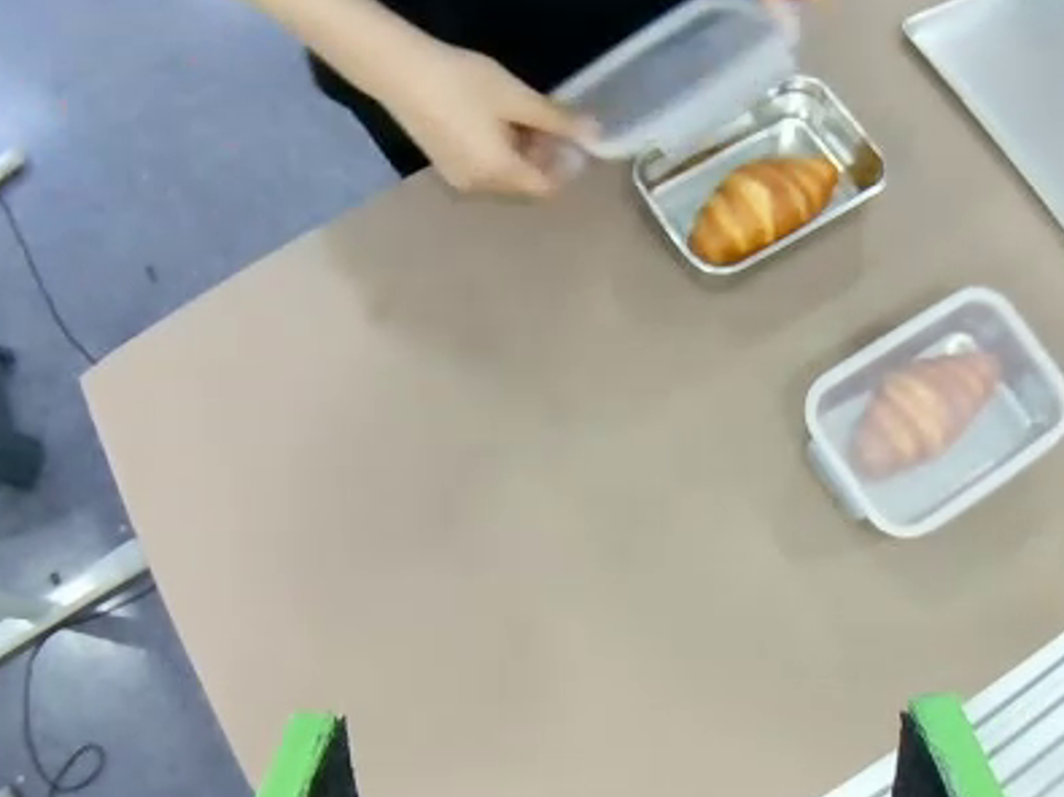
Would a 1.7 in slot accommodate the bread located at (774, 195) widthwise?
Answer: No.
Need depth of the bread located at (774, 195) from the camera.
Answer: The camera is 732 mm from the bread located at (774, 195).
